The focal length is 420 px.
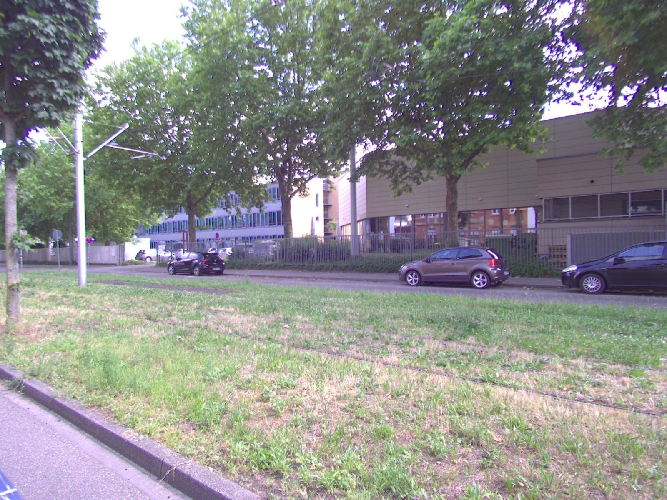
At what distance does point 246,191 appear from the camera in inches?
1192

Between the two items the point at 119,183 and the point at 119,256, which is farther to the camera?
the point at 119,256

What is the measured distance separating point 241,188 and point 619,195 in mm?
22317

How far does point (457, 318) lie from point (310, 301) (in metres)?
4.15

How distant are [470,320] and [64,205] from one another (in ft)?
139

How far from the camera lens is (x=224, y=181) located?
32856 mm

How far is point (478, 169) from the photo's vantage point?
1037 inches

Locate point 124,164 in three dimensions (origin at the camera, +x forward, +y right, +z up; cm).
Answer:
(2916, -1517, 600)

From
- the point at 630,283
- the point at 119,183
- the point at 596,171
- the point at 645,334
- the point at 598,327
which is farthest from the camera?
the point at 119,183

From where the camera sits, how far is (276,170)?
1080 inches

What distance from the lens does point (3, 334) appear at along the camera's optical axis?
6391 millimetres

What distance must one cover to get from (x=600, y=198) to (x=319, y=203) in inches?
1622

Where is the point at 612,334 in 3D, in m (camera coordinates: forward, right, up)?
(6.33, 4.01, -1.19)

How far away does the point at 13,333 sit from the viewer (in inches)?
252

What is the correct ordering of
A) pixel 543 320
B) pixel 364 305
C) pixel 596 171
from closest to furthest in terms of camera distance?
pixel 543 320 < pixel 364 305 < pixel 596 171

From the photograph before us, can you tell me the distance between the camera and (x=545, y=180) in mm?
20154

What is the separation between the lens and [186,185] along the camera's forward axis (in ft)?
96.8

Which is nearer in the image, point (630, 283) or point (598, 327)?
point (598, 327)

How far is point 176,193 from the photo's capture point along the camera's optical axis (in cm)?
3315

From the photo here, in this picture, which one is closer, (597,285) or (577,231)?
(597,285)

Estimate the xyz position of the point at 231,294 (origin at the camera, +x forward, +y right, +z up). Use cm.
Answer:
(1297, -326, -136)

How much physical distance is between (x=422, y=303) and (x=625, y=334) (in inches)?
164

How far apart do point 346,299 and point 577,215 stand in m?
18.2
